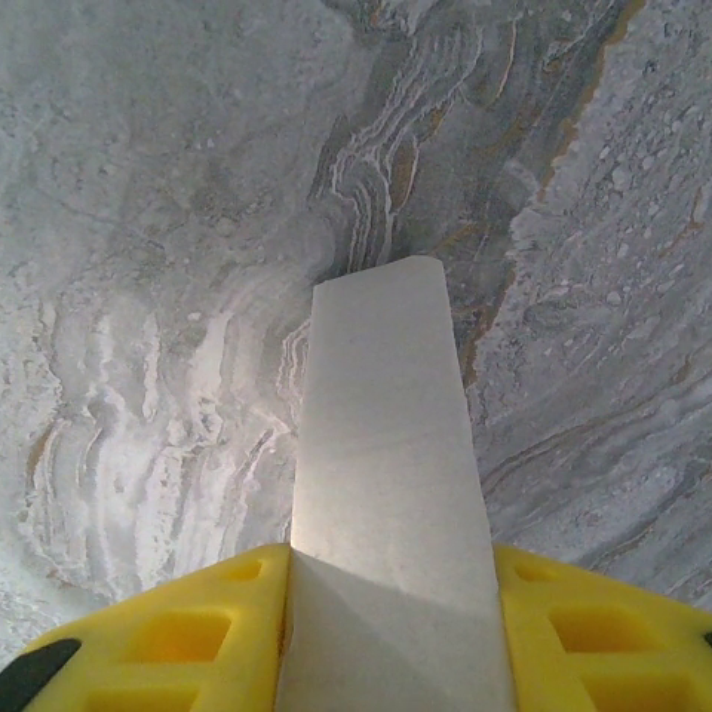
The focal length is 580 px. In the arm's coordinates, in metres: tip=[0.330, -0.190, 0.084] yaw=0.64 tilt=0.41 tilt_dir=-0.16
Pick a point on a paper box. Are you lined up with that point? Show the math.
Paper box: pixel (384, 430)
Going straight down, the gripper lands at: (303, 314)
Offset right in the picture ≈ 0.004 m
Offset up in the picture ≈ 0.016 m (measured parallel to the ground, though from here the point appears below the landing spot)
Picture right, in the arm's axes = (cos(yaw), sin(yaw)) = (cos(0.64), sin(0.64)) = (0.802, 0.597)
Picture up, in the arm's axes = (-sin(yaw), cos(yaw)) = (-0.597, 0.802)
Move = offset right × picture right + offset up × picture up = 0.004 × (0.802, 0.597) + 0.016 × (-0.597, 0.802) = (-0.006, 0.015) m
Goal = tip + move = (0.330, -0.190) + (-0.006, 0.015) = (0.324, -0.175) m
Length of the move = √((-0.006)² + 0.015²) = 0.016 m
Lined up (within 0.02 m)? 0.016 < 0.02, so yes
